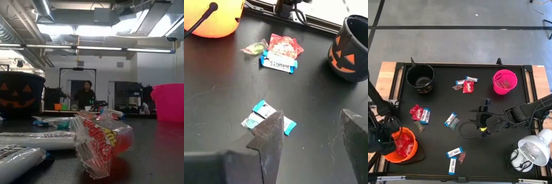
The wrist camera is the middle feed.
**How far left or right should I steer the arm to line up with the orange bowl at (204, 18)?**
left 18.9 cm

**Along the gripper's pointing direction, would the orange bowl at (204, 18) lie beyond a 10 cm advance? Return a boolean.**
true

